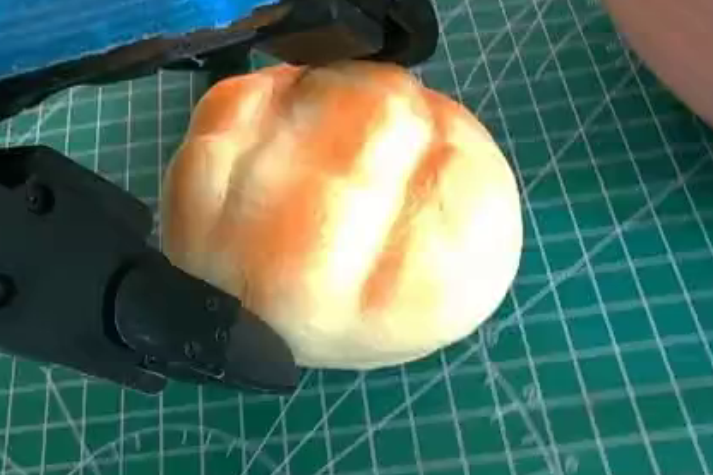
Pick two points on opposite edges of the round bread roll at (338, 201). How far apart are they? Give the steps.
Real size ≈ 7.9 cm
Edges: (206, 96), (485, 318)
Size in pixels = √((485 - 206)² + (318 - 96)²) = 357 px
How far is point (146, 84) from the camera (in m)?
0.213
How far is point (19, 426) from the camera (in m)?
0.166
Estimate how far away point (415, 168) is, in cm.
14.0
